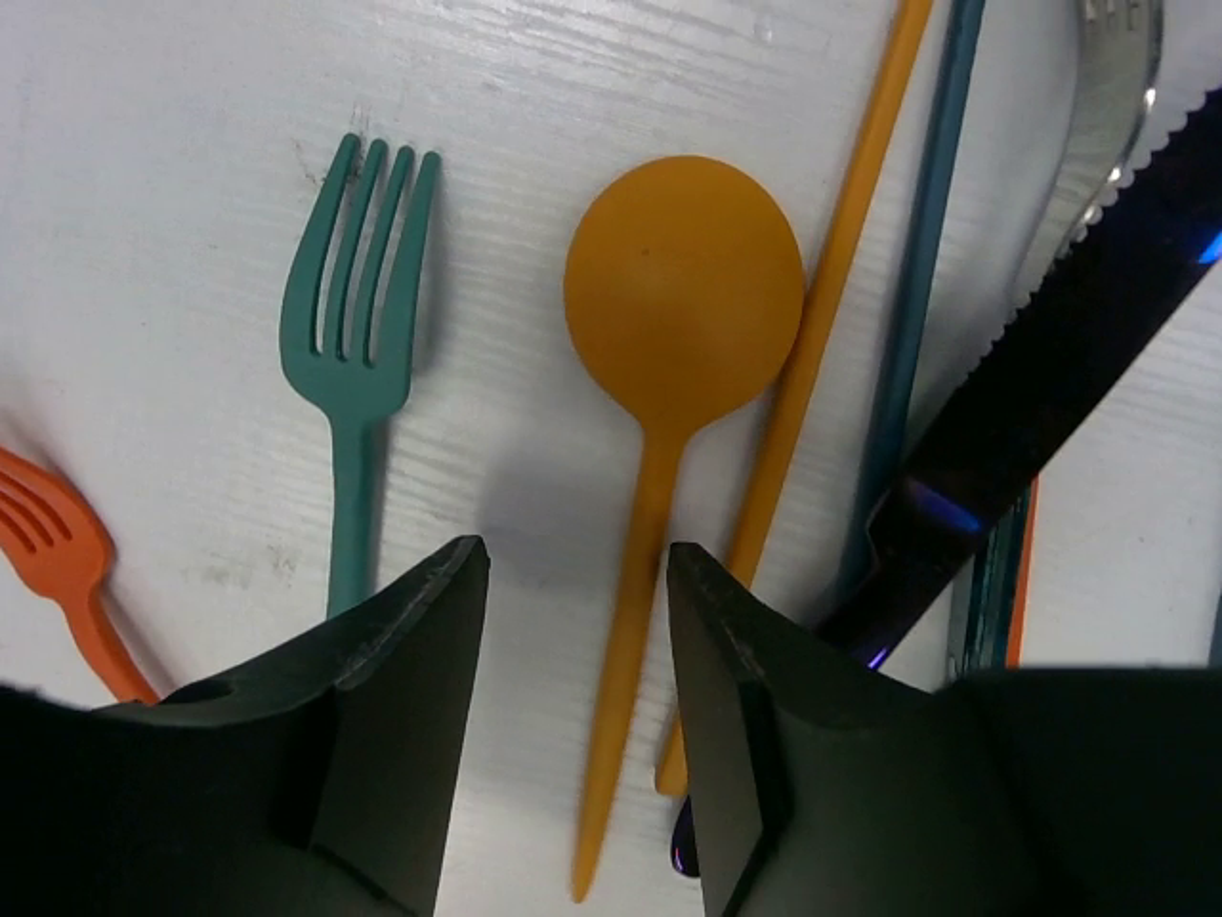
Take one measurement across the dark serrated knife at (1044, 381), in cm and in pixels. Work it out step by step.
Physical size ~ 1.9 cm
Edges: (995, 340), (1085, 415)
Size in pixels = sqrt((1085 - 995)**2 + (415 - 340)**2) = 117 px
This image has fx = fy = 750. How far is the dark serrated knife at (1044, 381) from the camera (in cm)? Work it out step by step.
Distance = focal length * physical size / size in pixels = 750 * 1.9 / 117 = 12.2 cm
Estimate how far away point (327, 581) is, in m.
0.16
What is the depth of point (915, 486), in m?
0.13
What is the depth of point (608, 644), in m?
0.16
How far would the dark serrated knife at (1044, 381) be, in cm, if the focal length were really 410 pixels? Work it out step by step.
Distance = focal length * physical size / size in pixels = 410 * 1.9 / 117 = 6.7 cm
